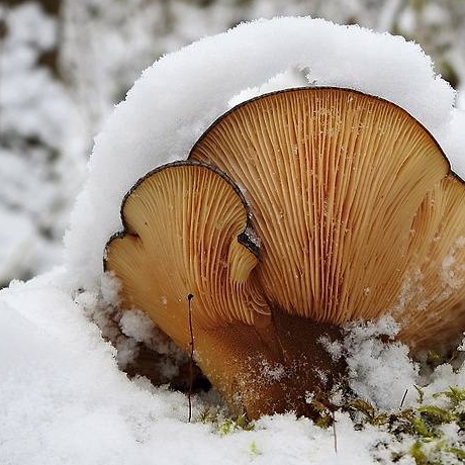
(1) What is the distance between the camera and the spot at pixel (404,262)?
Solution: Approx. 17.3 cm
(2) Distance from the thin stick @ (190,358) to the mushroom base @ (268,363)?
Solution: Approx. 1.6 cm
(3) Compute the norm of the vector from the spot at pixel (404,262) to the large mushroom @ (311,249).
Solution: Approx. 2.2 cm
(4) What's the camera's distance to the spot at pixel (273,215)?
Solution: Approx. 16.5 cm
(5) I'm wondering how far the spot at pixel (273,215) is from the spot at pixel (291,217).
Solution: Approx. 0.4 cm
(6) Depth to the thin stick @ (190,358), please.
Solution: Approx. 17.1 cm
